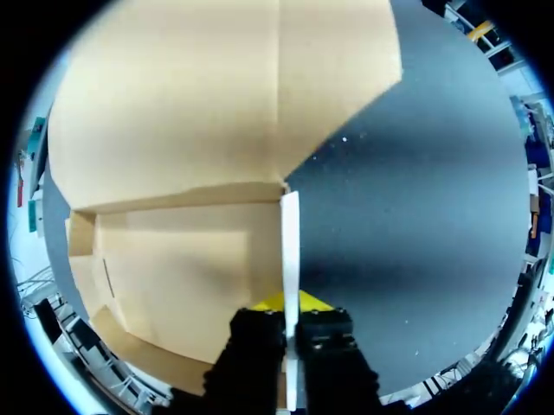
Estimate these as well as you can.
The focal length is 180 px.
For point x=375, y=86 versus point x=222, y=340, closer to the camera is point x=375, y=86.
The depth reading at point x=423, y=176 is 100 millimeters.
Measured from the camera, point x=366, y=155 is 99 millimeters away.
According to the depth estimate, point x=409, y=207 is 102 millimeters from the camera.
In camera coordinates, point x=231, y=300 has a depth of 111 millimeters.
